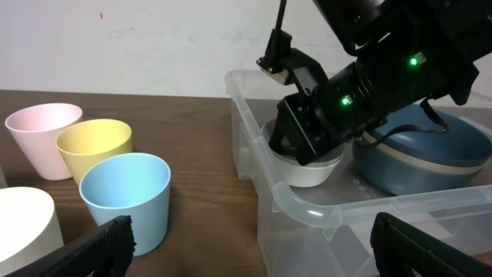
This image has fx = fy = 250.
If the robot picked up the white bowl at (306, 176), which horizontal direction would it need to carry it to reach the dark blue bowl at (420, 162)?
right
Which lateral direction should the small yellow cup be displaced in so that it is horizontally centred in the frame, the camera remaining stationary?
right
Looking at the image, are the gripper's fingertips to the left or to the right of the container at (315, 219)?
left
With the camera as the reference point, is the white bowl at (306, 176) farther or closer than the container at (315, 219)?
farther
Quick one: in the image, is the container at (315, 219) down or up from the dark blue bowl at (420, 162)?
down
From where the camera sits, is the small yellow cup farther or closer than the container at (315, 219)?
farther
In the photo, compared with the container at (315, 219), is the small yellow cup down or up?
up
